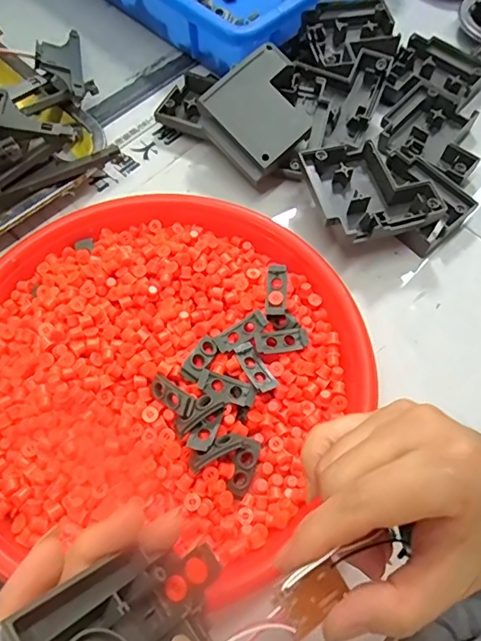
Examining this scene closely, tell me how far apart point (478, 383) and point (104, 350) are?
241 mm

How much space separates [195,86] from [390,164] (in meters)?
0.18

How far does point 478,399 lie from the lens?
329mm

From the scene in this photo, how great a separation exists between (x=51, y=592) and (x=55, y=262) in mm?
238

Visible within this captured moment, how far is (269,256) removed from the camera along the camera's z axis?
35.5 cm

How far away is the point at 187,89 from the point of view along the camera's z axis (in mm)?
444

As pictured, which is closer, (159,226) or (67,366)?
(67,366)

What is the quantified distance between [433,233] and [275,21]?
0.713ft

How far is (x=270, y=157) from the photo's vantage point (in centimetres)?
37.4

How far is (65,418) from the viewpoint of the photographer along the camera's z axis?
28.8cm

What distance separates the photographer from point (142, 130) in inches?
16.90

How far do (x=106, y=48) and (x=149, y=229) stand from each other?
233 millimetres

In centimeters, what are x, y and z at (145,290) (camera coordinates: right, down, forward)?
(-6.0, -1.9, 32.3)

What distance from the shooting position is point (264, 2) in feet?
1.66

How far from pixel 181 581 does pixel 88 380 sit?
0.455 feet

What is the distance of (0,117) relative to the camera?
1.135ft

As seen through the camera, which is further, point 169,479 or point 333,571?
point 169,479

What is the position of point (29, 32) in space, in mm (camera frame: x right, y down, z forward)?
(-202, -277, 488)

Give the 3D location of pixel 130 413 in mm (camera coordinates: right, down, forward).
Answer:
(-64, 54, 294)

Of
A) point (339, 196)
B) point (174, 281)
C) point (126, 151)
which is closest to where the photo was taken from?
point (174, 281)

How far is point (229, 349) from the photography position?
1.038 ft

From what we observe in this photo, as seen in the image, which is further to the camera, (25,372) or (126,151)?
(126,151)

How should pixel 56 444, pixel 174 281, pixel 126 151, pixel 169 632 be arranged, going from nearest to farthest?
1. pixel 169 632
2. pixel 56 444
3. pixel 174 281
4. pixel 126 151
